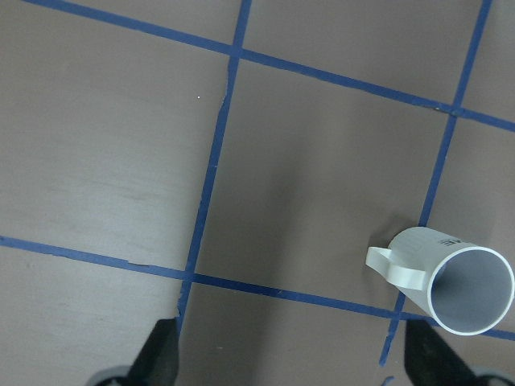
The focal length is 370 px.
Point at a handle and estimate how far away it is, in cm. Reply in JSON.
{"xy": [403, 277], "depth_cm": 33.1}
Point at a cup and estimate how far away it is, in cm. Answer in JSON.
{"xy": [456, 279], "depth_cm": 38.9}
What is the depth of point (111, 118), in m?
0.364
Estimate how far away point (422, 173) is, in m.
0.405
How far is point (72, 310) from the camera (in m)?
0.384
